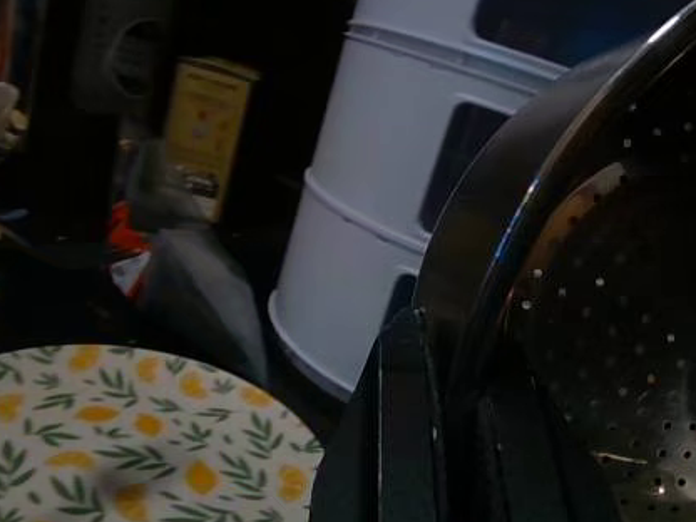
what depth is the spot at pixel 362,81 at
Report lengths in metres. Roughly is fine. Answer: Its depth is about 0.41 m.
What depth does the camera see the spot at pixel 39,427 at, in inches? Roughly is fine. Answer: Approximately 12 in.
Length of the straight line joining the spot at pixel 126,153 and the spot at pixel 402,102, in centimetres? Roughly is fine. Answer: Around 29 cm, point to point.
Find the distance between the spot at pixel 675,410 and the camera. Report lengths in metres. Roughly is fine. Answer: Roughly 0.16 m.
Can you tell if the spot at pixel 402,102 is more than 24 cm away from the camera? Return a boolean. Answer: true
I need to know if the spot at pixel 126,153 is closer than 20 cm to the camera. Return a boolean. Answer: false
